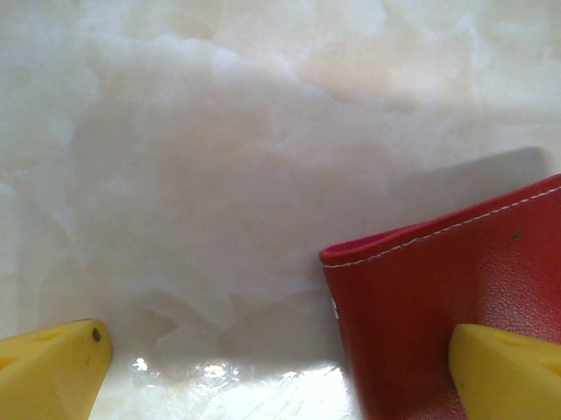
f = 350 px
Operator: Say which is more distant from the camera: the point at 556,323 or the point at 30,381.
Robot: point at 556,323
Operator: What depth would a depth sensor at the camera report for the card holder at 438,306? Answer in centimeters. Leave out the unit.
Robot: 9.0
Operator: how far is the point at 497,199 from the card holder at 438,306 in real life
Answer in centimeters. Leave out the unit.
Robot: 3.2
